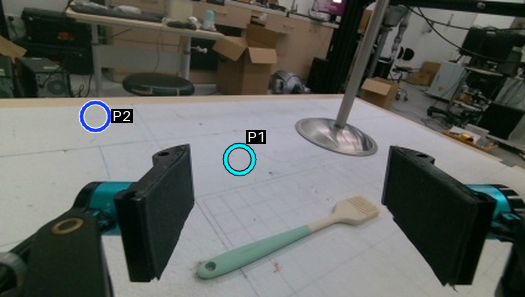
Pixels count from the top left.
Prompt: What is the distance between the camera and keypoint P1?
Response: 347 millimeters

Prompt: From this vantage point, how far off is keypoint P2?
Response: 376 millimeters

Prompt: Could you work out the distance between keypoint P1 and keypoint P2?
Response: 216 millimeters

